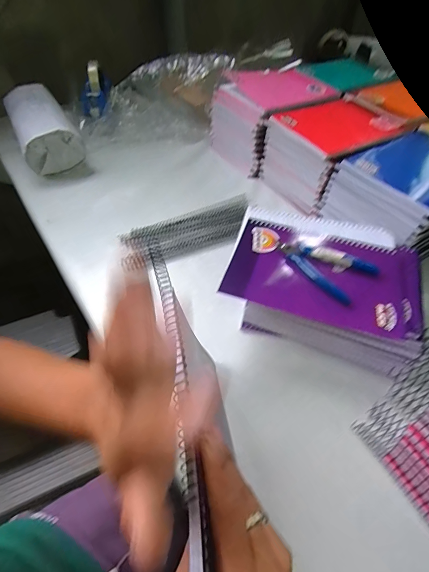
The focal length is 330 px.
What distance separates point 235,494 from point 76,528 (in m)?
0.321

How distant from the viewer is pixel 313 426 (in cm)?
35.1

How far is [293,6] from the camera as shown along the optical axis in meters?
1.108

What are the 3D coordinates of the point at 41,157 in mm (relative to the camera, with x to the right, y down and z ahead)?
(-317, -236, 613)

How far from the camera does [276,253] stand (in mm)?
415

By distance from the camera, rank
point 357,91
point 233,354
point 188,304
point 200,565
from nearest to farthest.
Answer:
point 200,565 < point 233,354 < point 188,304 < point 357,91

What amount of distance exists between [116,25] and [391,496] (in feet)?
4.017

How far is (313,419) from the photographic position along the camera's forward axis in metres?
0.355

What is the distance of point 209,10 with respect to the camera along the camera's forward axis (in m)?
0.989

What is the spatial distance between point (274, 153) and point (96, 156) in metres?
0.388

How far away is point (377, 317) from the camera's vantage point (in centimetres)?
35.3

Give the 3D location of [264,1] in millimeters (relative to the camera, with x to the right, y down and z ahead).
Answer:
(160, -901, 1059)

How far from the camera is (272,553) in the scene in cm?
18.7

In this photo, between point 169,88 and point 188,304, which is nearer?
point 188,304

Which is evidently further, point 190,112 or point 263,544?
point 190,112

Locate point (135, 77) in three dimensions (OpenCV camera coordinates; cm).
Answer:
(-16.8, -44.6, 71.7)

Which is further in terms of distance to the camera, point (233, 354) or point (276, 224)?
point (276, 224)

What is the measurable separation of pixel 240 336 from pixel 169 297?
0.171 metres

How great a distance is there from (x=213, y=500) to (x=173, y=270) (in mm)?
335

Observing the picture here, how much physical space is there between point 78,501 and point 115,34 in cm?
114.8

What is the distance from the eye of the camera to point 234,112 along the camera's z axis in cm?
68.3

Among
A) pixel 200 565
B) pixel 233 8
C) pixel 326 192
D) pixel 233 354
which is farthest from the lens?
pixel 233 8

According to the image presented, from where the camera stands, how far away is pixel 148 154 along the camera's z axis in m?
0.727
